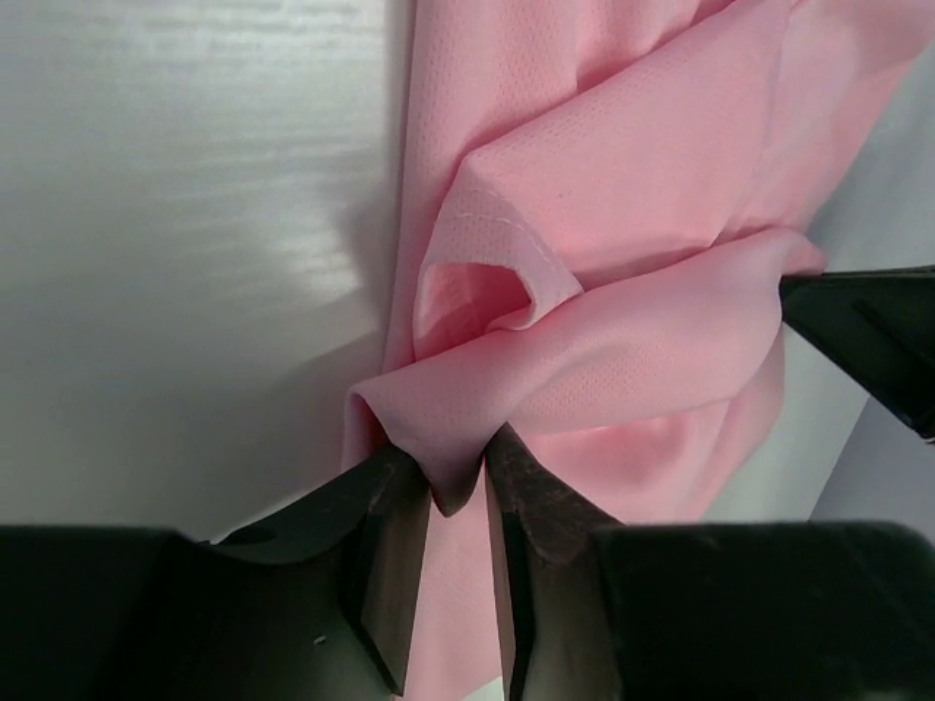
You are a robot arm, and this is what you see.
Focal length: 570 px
[INFO] sideways alignment to the pink cloth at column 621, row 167: 4.5 cm to the right
[INFO] the pink cloth approach-axis distance ahead of gripper: 5.1 cm
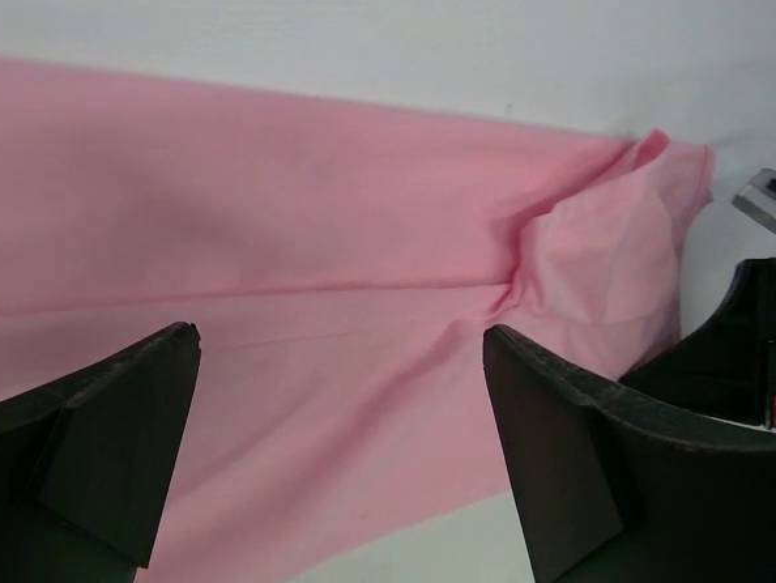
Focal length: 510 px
[INFO] the pink cloth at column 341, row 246 approach-axis distance ahead of gripper: 6.6 cm
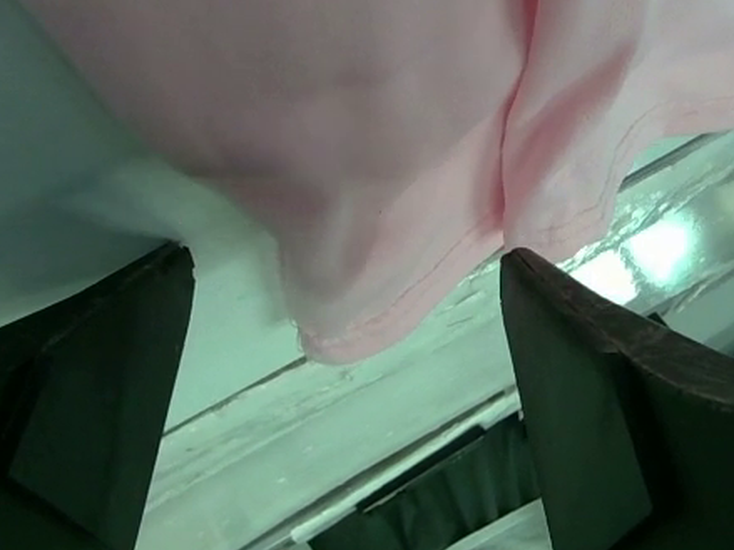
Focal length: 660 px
[INFO] the pink cloth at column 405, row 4 approach-axis distance ahead of gripper: 1.4 cm
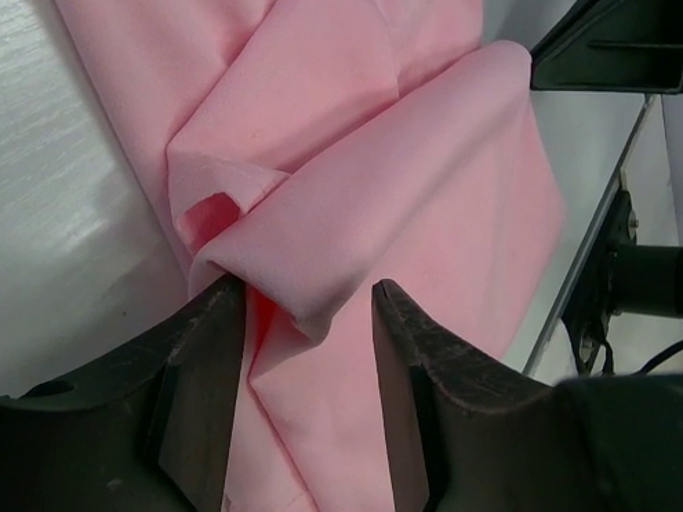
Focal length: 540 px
[INFO] the pink cloth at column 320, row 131 approach-axis distance ahead of gripper: 7.0 cm
